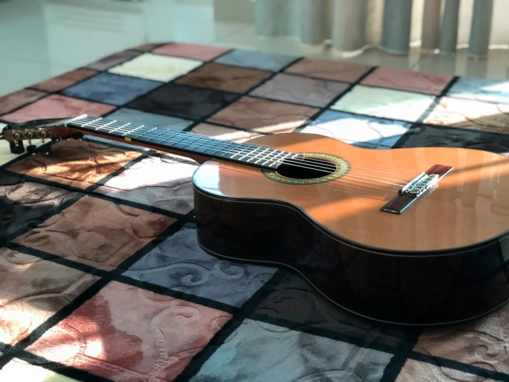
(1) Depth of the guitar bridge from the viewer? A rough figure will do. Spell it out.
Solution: one hundred thirty-six centimetres
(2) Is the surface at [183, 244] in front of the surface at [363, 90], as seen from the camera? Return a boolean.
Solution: true
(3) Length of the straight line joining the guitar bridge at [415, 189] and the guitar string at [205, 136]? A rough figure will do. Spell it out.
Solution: forty centimetres
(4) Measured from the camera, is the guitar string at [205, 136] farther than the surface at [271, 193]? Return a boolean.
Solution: true
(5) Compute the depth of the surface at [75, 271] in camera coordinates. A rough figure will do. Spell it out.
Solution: one hundred forty-six centimetres
